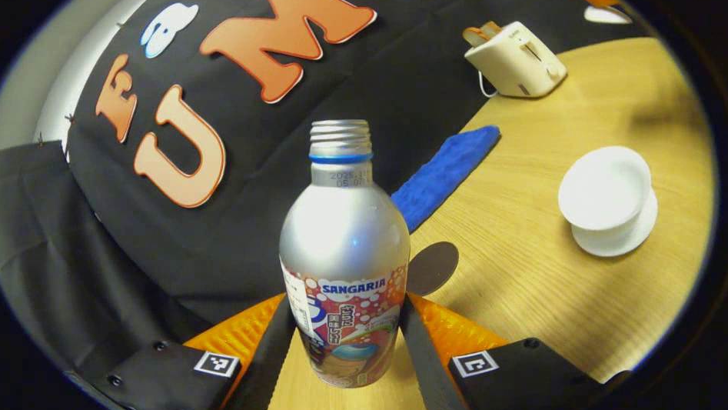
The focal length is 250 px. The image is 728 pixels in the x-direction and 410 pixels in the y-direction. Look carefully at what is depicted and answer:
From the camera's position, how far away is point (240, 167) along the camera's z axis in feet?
1.662

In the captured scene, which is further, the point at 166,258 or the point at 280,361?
the point at 166,258

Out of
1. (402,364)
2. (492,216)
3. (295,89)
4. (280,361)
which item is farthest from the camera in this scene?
(295,89)

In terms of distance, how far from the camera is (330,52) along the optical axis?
433 millimetres

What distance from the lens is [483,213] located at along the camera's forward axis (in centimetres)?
27.3

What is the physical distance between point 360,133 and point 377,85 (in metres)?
0.471

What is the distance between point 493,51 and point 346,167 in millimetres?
466

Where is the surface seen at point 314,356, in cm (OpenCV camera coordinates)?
(-2.6, 9.9, 11.3)

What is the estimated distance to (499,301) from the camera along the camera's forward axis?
166 mm

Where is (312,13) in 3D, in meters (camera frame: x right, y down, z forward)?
(-0.103, -0.493, 0.386)

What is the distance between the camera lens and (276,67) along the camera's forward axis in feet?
1.403

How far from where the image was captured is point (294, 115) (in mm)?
477

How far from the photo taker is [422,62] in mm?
489

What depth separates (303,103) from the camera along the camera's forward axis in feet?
1.540

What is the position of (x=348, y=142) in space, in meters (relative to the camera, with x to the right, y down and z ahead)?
(-0.006, -0.027, 0.091)

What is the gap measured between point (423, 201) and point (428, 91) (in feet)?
1.083

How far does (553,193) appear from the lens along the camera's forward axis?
20.2 cm

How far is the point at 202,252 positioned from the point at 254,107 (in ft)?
1.495

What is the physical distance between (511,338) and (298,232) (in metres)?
0.168

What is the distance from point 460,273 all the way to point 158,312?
796 millimetres

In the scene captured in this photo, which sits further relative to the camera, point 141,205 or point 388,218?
point 141,205

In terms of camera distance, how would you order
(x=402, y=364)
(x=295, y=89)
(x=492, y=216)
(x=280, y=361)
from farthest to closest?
(x=295, y=89)
(x=492, y=216)
(x=402, y=364)
(x=280, y=361)

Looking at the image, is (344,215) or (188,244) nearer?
(344,215)
